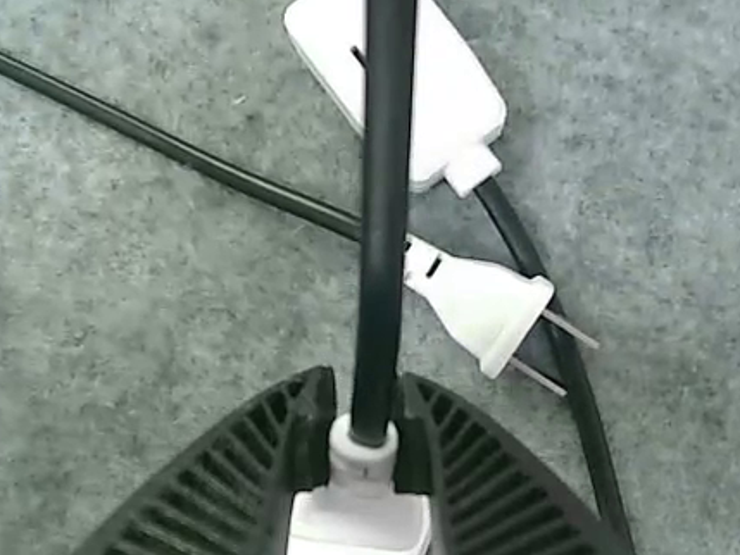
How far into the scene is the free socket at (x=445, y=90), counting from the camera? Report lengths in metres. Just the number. 0.173
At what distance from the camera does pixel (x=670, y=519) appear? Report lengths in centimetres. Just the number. 17.3
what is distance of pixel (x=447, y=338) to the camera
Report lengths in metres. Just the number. 0.185
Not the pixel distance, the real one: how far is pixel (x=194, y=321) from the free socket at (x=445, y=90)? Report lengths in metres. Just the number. 0.083
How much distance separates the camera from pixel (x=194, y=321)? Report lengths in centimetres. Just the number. 19.4
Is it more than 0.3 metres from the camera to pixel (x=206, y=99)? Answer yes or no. No
